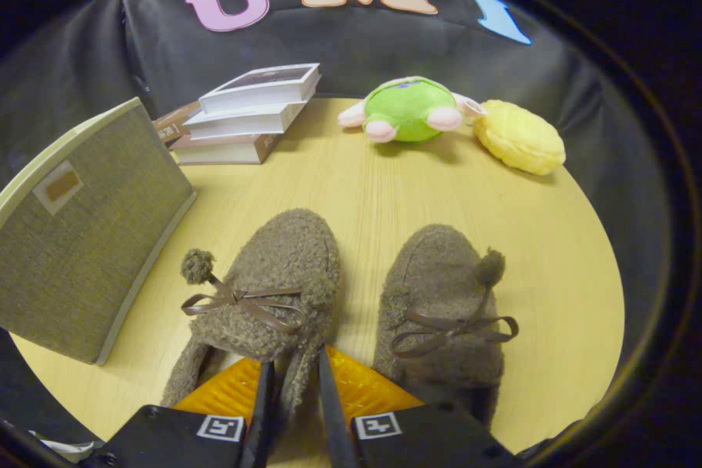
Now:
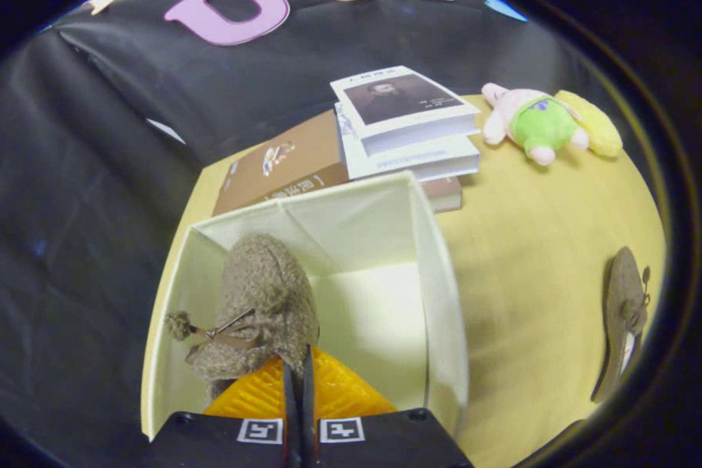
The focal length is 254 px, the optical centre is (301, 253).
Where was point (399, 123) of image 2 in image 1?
[236, 89]
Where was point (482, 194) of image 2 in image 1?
[291, 159]
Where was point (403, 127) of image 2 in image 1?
[229, 93]
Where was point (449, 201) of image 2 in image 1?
[245, 155]
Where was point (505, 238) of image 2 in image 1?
[279, 191]
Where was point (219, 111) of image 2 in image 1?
[186, 81]
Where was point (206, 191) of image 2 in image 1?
hidden
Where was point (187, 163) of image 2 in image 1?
hidden
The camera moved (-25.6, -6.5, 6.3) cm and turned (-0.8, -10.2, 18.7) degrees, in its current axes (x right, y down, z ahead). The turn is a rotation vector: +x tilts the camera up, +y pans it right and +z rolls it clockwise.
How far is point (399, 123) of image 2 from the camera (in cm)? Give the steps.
In image 1: (236, 89)
Lens distortion: too large to triangulate
Depth by eye ≈ 25.2 cm
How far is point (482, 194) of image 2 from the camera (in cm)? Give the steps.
In image 1: (291, 159)
Lens distortion: too large to triangulate
Depth by eye ≈ 28.1 cm
